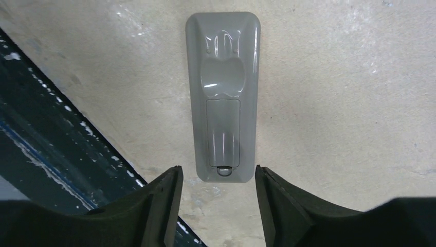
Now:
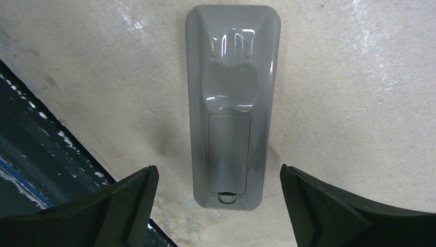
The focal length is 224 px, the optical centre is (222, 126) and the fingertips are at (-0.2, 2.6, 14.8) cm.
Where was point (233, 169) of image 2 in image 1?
[228, 144]
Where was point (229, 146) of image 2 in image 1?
[224, 126]
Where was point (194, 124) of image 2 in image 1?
[194, 110]
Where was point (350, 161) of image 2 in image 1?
[327, 138]
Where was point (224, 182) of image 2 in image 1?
[221, 157]
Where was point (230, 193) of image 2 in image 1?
[226, 166]
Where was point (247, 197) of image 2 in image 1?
[241, 169]
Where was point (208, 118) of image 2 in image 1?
[206, 102]
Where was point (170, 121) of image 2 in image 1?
[175, 109]
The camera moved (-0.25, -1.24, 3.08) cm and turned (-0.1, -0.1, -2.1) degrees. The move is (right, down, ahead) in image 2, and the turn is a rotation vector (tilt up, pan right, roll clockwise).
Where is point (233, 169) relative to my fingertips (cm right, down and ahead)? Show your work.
In image 1: (228, 144)
Lens distortion: small
With the camera's turn undone = (228, 144) rotated by (0.1, 0.1, 2.1) degrees = (228, 144)
Disparity in y = 144 − 169 = -25 px
Pixels from centre = 144 − 126 = 18 px
Depth = (focal length × move down − pixels from centre × move ahead) ÷ disparity = (224 × (-1.24) − 18 × 3.08) ÷ (-25) = (-277.76 − 55.44) ÷ (-25) = -333.2 ÷ (-25) = 13.3 cm
Right of the camera = (x − centre x) × depth ÷ focal length = (233 − 222) × 13.3 ÷ 224 = 0.7 cm
Down from the camera = (y − centre y) × depth ÷ focal length = (169 − 126) × 13.3 ÷ 224 = 2.6 cm
From the fingertips = (right, down, depth) − fingertips = (0.7, 2.6, 13.3) − (-0.2, 2.6, 14.8) = (0.9, 0.0, -1.5) cm
Would closing now pinch that exact spot? maybe
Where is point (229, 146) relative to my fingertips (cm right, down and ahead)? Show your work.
In image 1: (224, 126)
Lens distortion: small
With the camera's turn undone = (224, 126) rotated by (0.1, 0.1, 2.1) degrees = (224, 126)
Disparity in y = 126 − 146 = -20 px
Pixels from centre = 126 − 126 = 0 px
Depth = (focal length × move down − pixels from centre × move ahead) ÷ disparity = (224 × (-1.24) − 0 × 3.08) ÷ (-20) = (-277.76 − 0) ÷ (-20) = -277.76 ÷ (-20) = 13.9 cm
Right of the camera = (x − centre x) × depth ÷ focal length = (229 − 222) × 13.9 ÷ 224 = 0.4 cm
Down from the camera = (y − centre y) × depth ÷ focal length = (146 − 126) × 13.9 ÷ 224 = 1.2 cm
From the fingertips = (right, down, depth) − fingertips = (0.4, 1.2, 13.9) − (-0.2, 2.6, 14.8) = (0.6, -1.4, -0.9) cm
Would closing now pinch that exact spot? maybe
